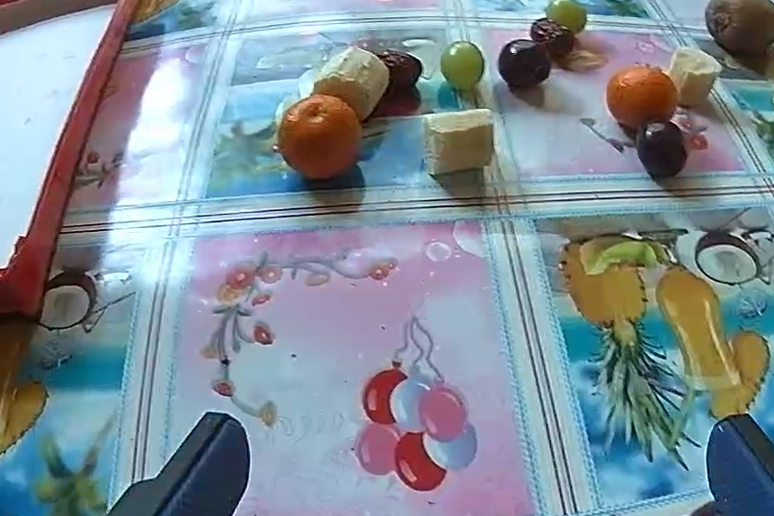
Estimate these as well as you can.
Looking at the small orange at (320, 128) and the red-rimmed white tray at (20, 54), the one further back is the red-rimmed white tray.
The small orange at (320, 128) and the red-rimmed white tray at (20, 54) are 11 inches apart.
